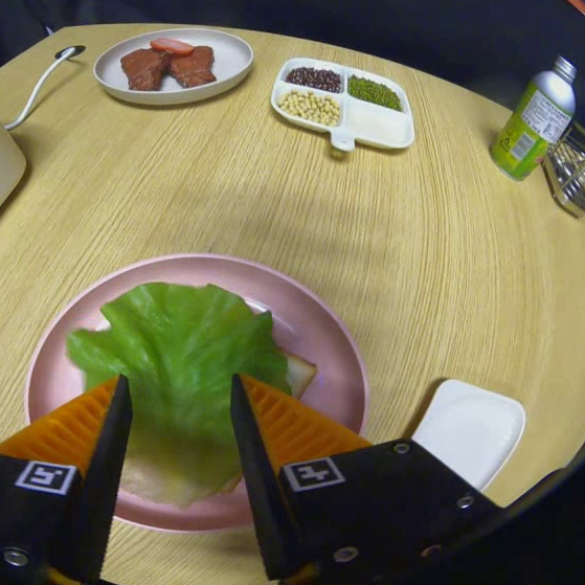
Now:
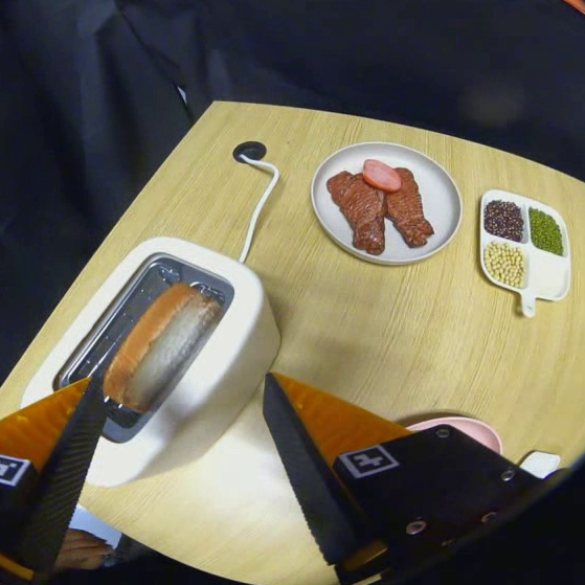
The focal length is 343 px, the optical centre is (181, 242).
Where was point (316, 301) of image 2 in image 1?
[76, 142]
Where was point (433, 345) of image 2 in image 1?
[203, 174]
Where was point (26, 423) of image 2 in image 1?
on the gripper
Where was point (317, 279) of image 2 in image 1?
[84, 125]
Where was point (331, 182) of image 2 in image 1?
[125, 57]
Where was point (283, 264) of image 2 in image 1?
[57, 116]
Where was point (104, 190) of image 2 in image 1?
out of view
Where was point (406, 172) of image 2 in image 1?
[206, 48]
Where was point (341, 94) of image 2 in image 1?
[186, 17]
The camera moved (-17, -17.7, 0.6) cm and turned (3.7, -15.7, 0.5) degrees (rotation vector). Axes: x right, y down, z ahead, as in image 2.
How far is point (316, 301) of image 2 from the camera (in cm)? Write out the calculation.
Match in image 1: (76, 142)
Lens distortion: too large to triangulate
Depth by eye ≈ 36.5 cm
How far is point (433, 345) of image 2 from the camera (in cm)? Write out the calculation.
Match in image 1: (203, 174)
Lens distortion: too large to triangulate
Depth by eye ≈ 27.8 cm
